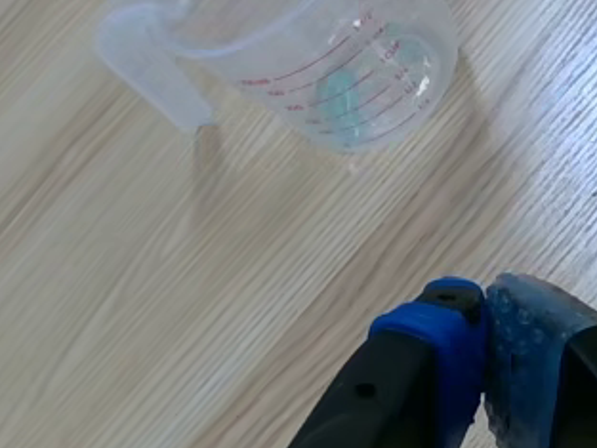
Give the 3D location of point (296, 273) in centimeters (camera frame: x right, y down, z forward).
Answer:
(0.0, 2.0, 29.7)

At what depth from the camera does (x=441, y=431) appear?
104 millimetres

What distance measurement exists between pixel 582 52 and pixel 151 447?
0.223 meters

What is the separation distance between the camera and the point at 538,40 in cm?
28.5

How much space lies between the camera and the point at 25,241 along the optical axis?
1.285 ft

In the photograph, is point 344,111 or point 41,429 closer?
point 344,111

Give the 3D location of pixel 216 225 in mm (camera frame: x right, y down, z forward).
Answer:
(-34, 1, 330)

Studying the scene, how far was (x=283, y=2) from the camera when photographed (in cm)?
31.3

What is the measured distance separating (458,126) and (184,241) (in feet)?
0.421

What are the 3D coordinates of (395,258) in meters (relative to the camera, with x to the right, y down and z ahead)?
(0.036, 0.013, 0.277)

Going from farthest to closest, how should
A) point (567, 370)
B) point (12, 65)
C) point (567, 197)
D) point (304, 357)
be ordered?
point (12, 65) > point (304, 357) > point (567, 197) > point (567, 370)

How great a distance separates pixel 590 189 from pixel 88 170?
0.246 meters

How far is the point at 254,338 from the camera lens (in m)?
0.295

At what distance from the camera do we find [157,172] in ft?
1.195

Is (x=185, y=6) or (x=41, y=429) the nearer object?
(x=185, y=6)

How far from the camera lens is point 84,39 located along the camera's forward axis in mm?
441

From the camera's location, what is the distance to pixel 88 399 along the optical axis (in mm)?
325

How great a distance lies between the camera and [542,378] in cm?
10.0

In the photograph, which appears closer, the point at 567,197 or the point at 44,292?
the point at 567,197

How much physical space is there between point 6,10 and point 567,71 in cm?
36.1

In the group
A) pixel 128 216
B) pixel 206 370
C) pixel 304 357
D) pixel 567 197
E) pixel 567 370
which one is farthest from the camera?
pixel 128 216

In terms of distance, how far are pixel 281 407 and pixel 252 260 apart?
65 millimetres

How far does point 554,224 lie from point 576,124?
4.0 cm
